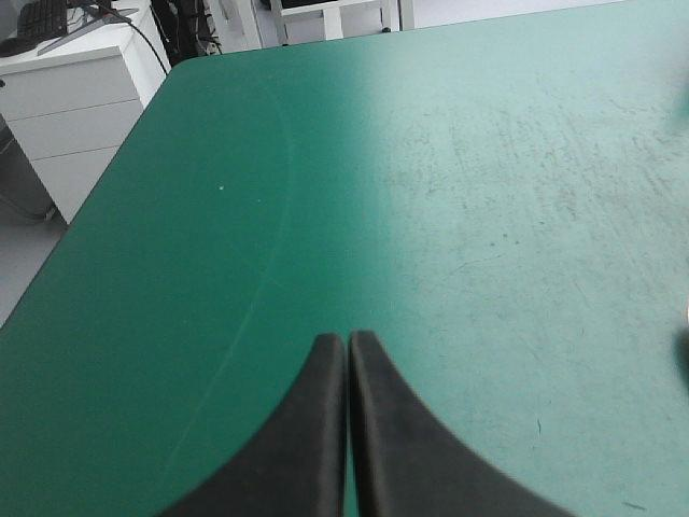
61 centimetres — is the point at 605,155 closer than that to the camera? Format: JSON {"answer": true}
